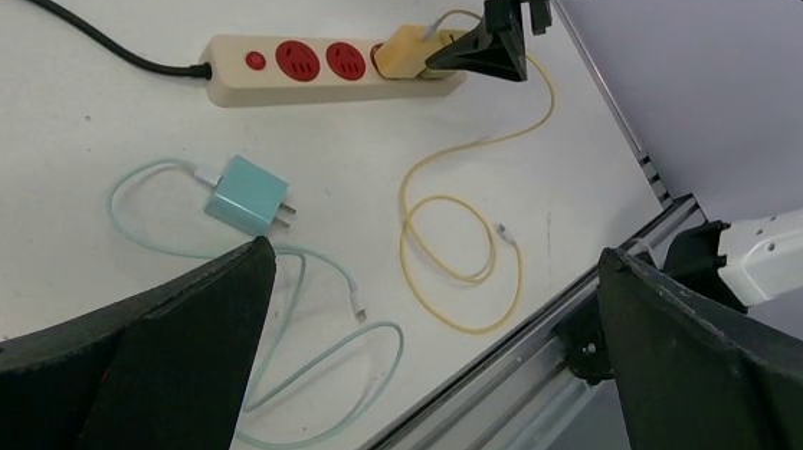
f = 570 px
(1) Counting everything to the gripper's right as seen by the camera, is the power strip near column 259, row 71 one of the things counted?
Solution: no
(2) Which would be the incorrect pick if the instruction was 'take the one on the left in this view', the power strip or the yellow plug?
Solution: the yellow plug
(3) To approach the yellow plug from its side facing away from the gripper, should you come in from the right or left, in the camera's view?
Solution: left
